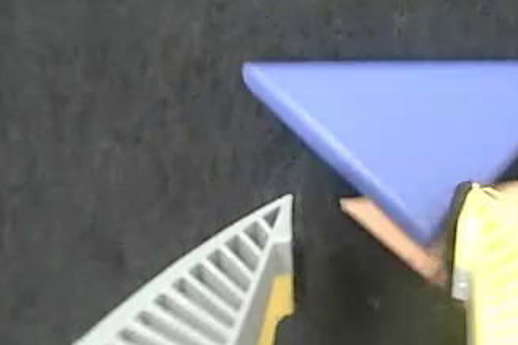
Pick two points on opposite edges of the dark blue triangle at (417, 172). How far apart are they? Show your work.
Physical size ≈ 3.4 cm
Edge pixels: (417, 61), (417, 239)
Apparent size = 239 - 61 = 178 px
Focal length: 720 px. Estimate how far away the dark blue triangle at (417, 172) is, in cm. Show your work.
Depth = focal length × physical size / apparent size = 720 × 3.4 / 178 = 13.8 cm
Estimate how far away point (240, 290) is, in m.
0.108
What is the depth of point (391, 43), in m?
0.141
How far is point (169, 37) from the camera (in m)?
0.142
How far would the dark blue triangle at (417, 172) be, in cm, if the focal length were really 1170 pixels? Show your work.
Depth = focal length × physical size / apparent size = 1170 × 3.4 / 178 = 22.3 cm
